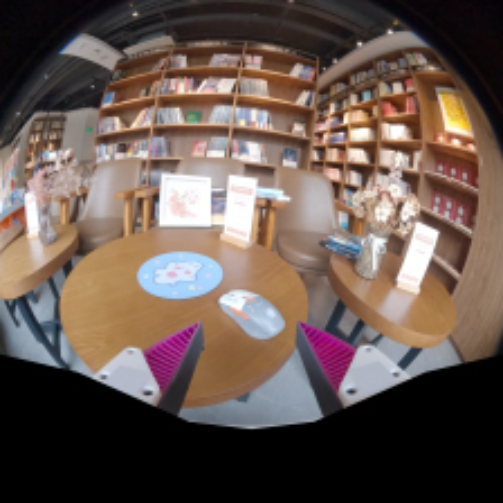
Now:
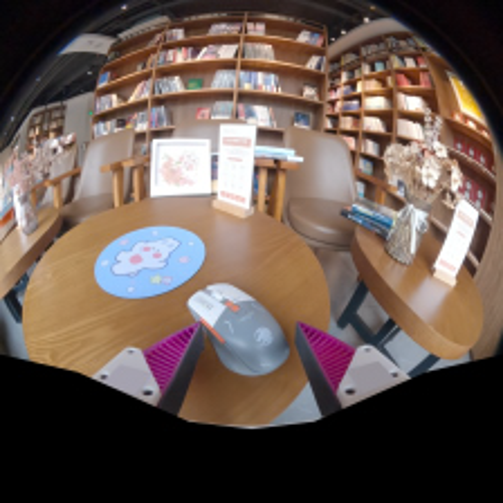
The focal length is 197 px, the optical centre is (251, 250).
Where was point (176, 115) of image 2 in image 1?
[174, 146]
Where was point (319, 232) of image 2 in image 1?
[303, 259]
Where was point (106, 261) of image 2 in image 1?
[147, 274]
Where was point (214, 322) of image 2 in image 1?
[241, 307]
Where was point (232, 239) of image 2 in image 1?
[239, 263]
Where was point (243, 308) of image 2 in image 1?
[257, 299]
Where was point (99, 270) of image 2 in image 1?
[143, 280]
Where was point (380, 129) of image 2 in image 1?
[364, 160]
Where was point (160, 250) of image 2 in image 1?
[189, 269]
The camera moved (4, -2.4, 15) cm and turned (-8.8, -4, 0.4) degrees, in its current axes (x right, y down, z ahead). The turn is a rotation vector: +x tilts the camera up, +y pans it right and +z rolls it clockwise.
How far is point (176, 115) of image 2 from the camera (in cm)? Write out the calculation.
Same point in image 1: (174, 146)
Lens distortion: too large to triangulate
Depth by eye ≈ 165.0 cm
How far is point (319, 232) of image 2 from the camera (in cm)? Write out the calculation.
Same point in image 1: (303, 259)
Lens distortion: small
Without the rotation = (303, 259) rotated by (8.8, 4, -0.4) degrees = (318, 228)
Shift in y = 228 − 232 = -4 px, too small to triangulate
Depth by eye ≈ 69.7 cm
